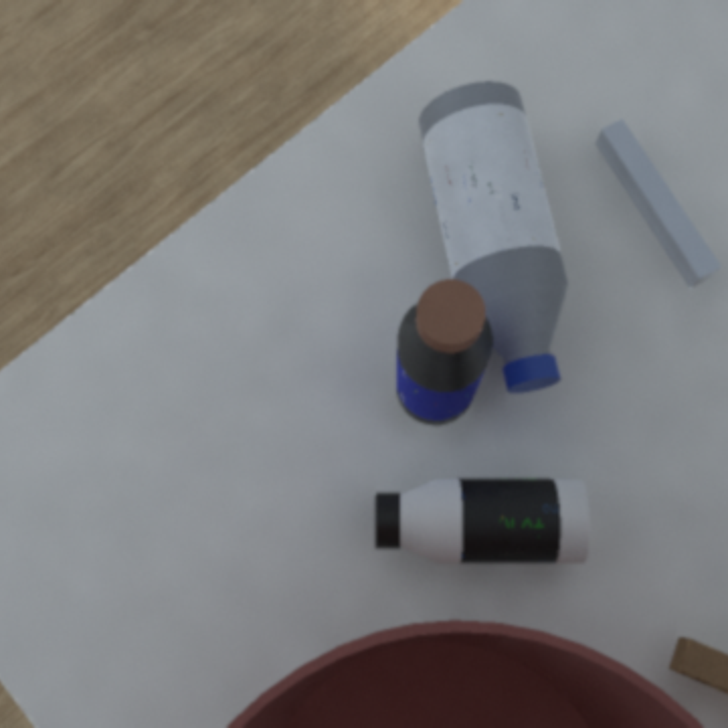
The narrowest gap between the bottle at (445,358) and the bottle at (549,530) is 3 centimetres.
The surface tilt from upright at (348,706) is 90 degrees.
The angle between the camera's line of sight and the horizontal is 75 degrees.
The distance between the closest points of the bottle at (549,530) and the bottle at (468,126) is 5 centimetres.
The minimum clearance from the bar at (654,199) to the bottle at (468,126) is 5 centimetres.
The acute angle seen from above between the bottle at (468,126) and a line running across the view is 80 degrees.
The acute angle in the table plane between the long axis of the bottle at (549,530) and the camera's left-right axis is 1 degree.
